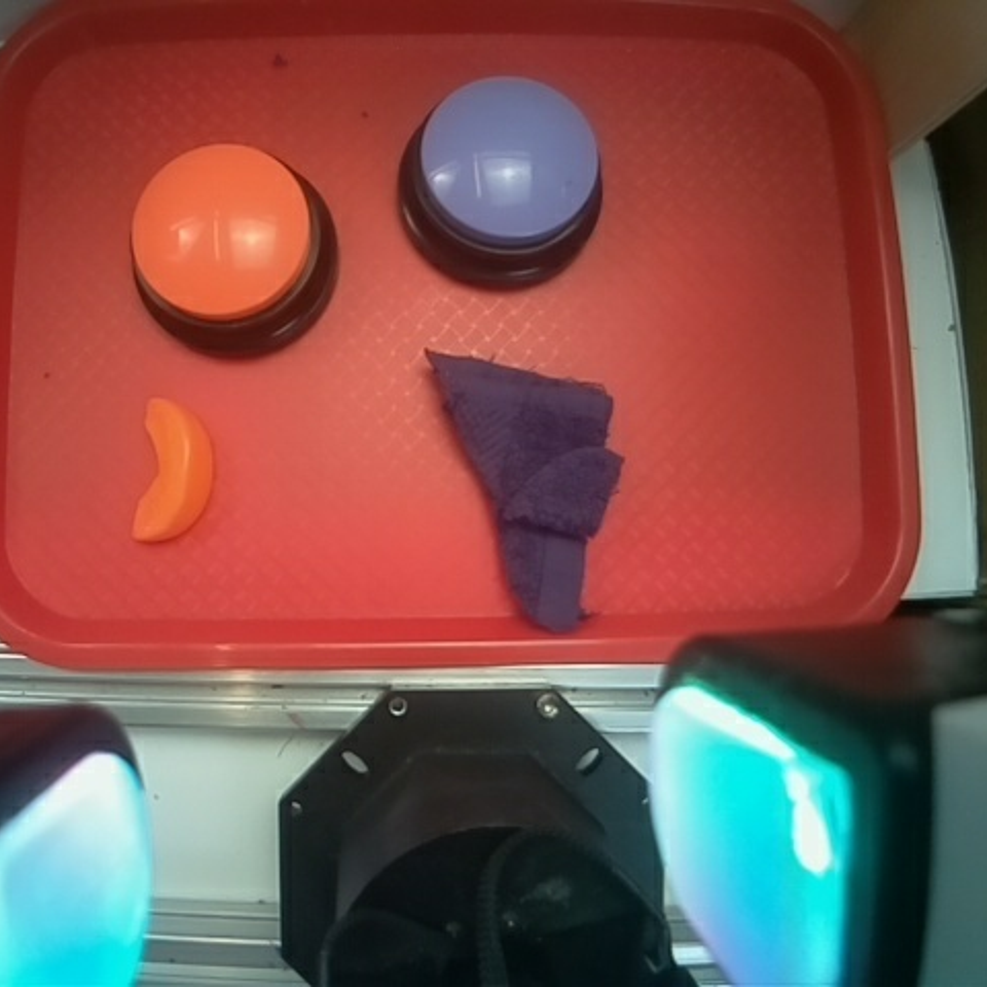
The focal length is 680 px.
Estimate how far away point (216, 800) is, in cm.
28.0
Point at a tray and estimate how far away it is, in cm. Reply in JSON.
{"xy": [749, 309], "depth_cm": 29.4}
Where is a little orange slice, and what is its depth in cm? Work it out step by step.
Location: (169, 469)
Endpoints: (169, 539), (184, 408)
Apparent size = sqrt((184 - 169)^2 + (539 - 408)^2) = 132 px
Real size: about 5.4 cm
Depth = focal length * real size / apparent size = 680 * 5.4 / 132 = 27.8 cm
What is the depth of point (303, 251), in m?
0.259
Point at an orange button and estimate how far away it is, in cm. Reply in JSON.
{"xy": [225, 231], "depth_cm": 25.7}
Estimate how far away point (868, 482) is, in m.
0.289
